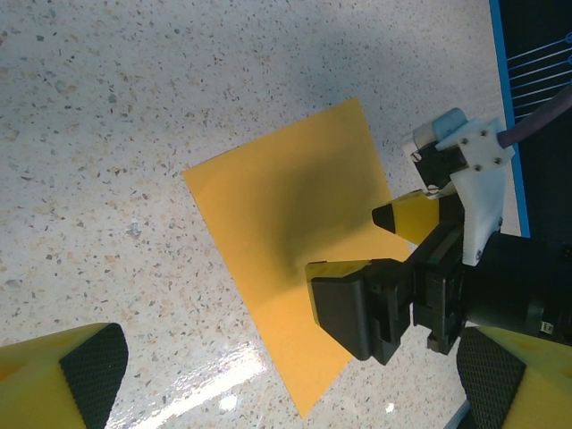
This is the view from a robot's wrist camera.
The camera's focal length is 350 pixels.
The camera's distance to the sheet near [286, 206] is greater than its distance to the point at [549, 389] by 198 mm.
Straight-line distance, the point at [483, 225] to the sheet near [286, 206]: 130 mm.
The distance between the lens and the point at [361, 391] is 299 mm.
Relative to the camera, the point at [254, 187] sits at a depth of 242 mm.
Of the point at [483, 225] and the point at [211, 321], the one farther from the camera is the point at [211, 321].
